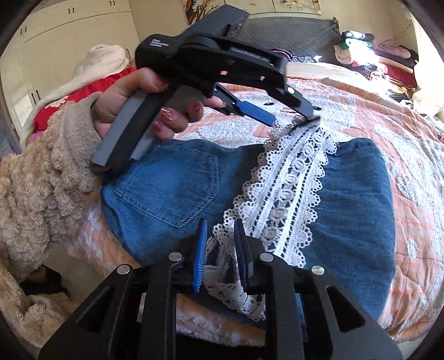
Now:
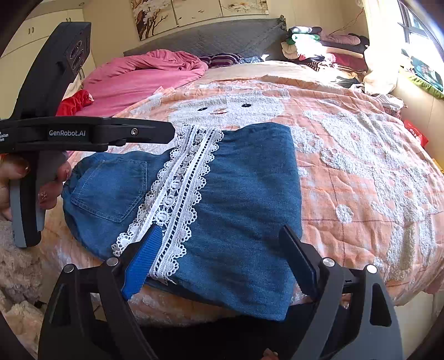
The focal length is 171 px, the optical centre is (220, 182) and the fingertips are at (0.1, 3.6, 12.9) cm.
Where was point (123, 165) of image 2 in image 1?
[184, 155]
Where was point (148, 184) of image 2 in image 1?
[222, 184]
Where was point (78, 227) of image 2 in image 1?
[120, 223]
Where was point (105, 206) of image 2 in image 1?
[158, 203]
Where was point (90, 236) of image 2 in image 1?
[134, 237]
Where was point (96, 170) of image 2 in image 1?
[150, 157]
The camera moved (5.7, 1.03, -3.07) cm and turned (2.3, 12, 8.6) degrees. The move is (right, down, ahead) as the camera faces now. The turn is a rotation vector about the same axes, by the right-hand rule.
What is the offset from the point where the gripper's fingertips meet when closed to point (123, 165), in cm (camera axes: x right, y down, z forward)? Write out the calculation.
In image 1: (184, 155)
Lens distortion: too large to triangulate
Depth by eye ≈ 23.3 cm
Right of the camera ≈ -15.0 cm
Down from the camera ≈ -2.6 cm
Offset = (right, down, depth) - fingertips = (-15.0, -2.6, 23.3) - (0.1, 3.6, 12.9) = (-15.1, -6.2, 10.4) cm
Between the fingers? no
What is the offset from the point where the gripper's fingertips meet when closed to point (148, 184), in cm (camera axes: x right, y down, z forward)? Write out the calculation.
In image 1: (222, 184)
Lens distortion: too large to triangulate
Depth by eye ≈ 21.0 cm
Right of the camera ≈ -9.4 cm
Down from the camera ≈ 0.2 cm
Offset = (right, down, depth) - fingertips = (-9.4, 0.2, 21.0) - (0.1, 3.6, 12.9) = (-9.5, -3.4, 8.1) cm
Between the fingers? no
